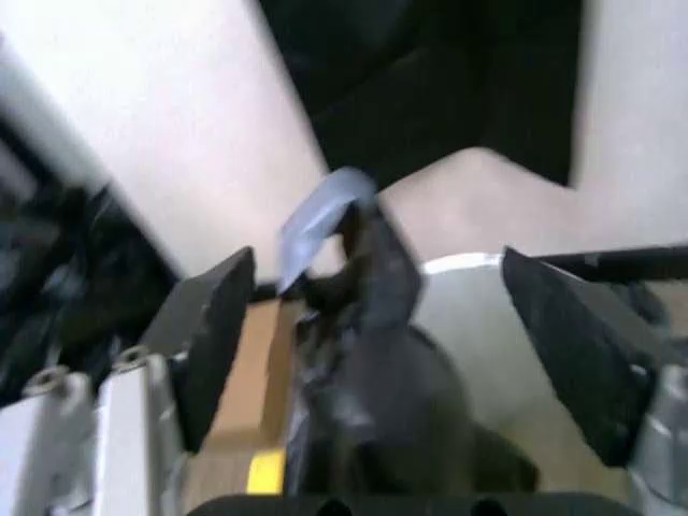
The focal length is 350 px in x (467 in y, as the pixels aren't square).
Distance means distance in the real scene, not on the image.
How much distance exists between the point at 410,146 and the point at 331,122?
3.90 inches

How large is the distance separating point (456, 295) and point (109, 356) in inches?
25.93

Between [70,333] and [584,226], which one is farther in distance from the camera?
[70,333]

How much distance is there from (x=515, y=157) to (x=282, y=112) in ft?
0.951

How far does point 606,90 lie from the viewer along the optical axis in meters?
0.346

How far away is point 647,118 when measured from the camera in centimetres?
35.0

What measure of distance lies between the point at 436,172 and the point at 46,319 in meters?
0.669

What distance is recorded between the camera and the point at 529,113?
13.21 inches

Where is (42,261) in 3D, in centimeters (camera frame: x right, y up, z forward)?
(-49.7, 0.0, 57.9)

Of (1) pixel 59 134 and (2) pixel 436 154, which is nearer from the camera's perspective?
(2) pixel 436 154

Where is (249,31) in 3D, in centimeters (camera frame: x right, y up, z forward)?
(-10.6, 20.4, 41.1)

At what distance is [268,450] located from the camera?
0.576 meters

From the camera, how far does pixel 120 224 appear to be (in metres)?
0.814

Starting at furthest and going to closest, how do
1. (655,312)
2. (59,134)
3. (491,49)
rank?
1. (59,134)
2. (655,312)
3. (491,49)

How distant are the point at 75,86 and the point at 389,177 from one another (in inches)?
19.57

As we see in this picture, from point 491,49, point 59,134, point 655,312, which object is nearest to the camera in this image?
point 491,49

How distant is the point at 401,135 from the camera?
1.361 feet

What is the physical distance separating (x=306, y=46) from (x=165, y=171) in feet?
1.199

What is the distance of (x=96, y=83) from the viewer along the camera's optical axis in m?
0.521

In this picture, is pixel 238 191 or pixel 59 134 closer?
pixel 238 191

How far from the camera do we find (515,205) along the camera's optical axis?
0.462 m

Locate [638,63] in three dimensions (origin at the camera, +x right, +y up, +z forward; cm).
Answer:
(28.2, 14.0, 32.5)

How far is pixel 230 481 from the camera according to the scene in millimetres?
572
